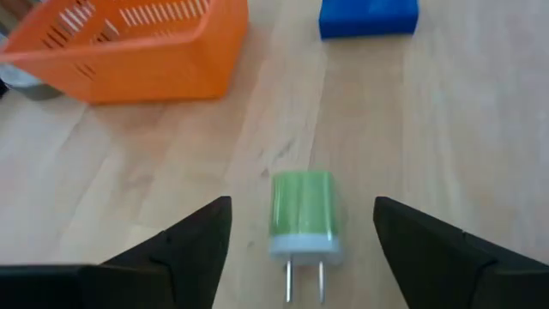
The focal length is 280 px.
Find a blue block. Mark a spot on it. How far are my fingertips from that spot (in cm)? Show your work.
Where the fingertips would meet: at (302, 206), depth ≈ 11.0 cm
Blue block: at (352, 17), depth ≈ 18.0 cm
Forward = object depth - fingertip depth = 18.0 - 11.0 = 7.0 cm
Right of the fingertips ≈ 3.9 cm
Down from the fingertips ≈ -11.0 cm
Distance = √(forward² + right² + down²) = √(7.0² + 3.9² + (-11.0)²) = 13.6 cm
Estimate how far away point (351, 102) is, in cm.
16.5
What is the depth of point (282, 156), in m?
0.158
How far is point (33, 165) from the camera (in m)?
0.203
